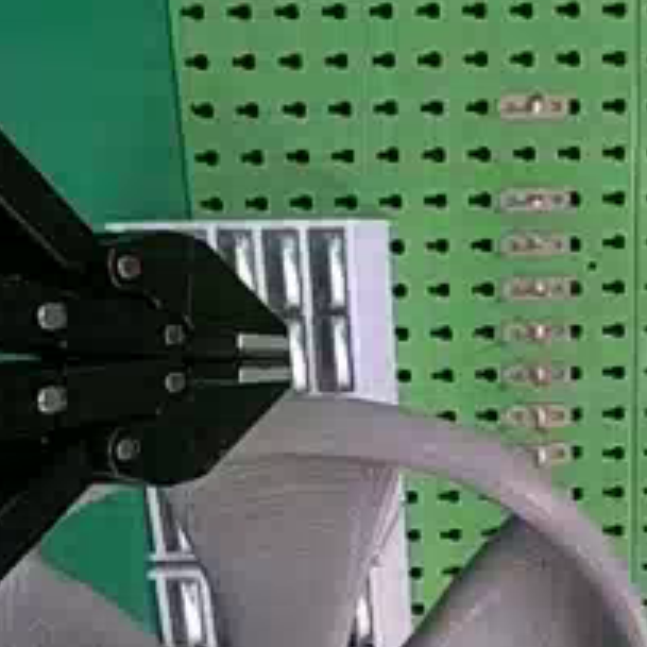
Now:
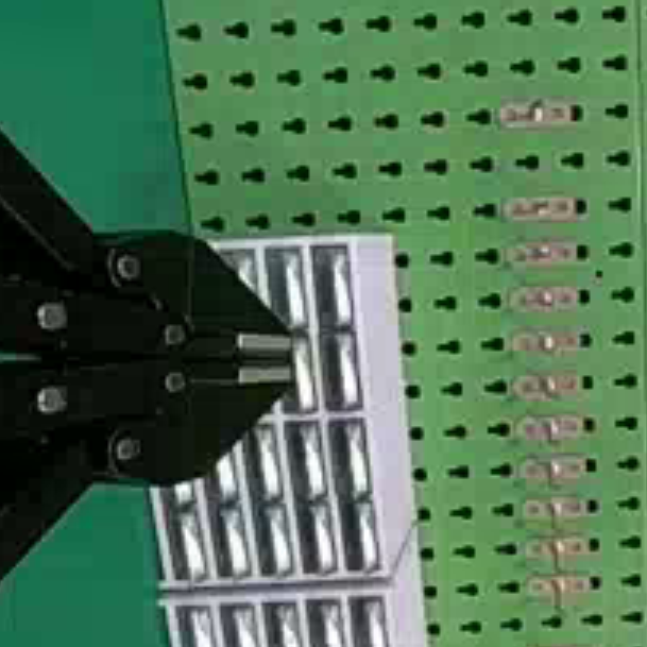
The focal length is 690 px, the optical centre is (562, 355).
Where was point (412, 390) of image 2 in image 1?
[404, 374]
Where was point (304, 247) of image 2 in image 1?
[301, 230]
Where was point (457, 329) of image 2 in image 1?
[449, 317]
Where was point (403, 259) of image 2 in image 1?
[398, 245]
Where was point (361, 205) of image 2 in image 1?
[359, 190]
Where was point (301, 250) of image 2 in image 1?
[298, 233]
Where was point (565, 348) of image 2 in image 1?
[555, 339]
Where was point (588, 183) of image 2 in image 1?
[583, 175]
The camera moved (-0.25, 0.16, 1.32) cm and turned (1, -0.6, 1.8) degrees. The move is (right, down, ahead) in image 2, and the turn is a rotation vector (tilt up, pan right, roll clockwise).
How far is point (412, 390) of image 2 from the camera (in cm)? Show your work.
Same point in image 1: (404, 374)
Lens distortion: small
With the camera's turn undone = (404, 374) rotated by (-1, 0.6, -1.8) degrees = (412, 391)
Disparity in y = 391 - 390 = 1 px, too small to triangulate
Depth by eye ≈ 79.7 cm
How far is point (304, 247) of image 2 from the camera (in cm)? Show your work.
Same point in image 1: (301, 230)
Lens distortion: small
With the camera's turn undone = (301, 230) rotated by (-1, 0.6, -1.8) degrees = (306, 251)
Disparity in y = 251 - 247 = 4 px, too small to triangulate
Depth by eye ≈ 60.6 cm
